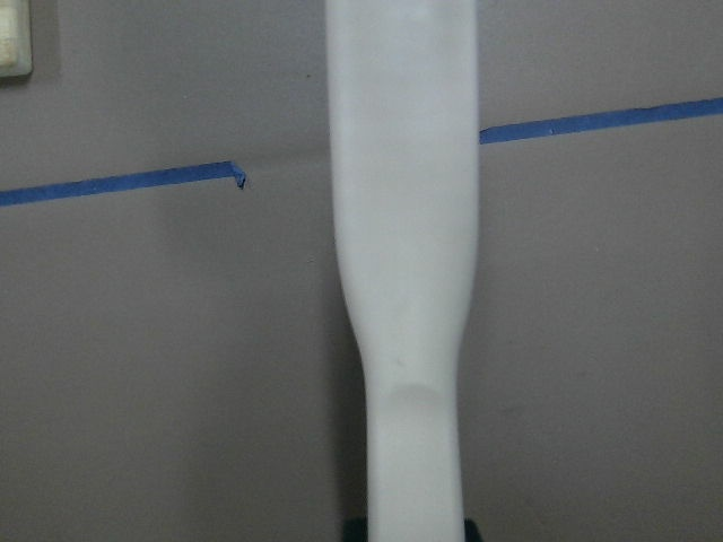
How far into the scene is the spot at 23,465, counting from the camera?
About 33.7 centimetres.
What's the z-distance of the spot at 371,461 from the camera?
Looks like 14.9 centimetres.
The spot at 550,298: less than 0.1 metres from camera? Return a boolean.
false
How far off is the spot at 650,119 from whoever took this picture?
That's 32.5 centimetres.
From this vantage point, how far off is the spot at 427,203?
Approximately 14.8 centimetres.
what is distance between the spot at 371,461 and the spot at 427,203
roughly 7.5 centimetres
